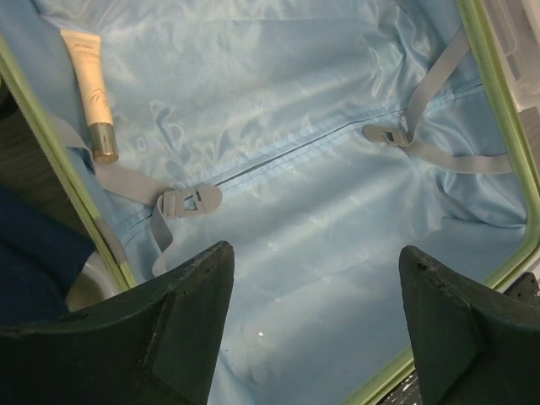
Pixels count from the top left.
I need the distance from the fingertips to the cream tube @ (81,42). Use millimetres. Measured from the fingertips, the cream tube is 307 millimeters away.
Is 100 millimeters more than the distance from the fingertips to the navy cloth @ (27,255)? no
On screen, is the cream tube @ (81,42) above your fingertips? Yes.
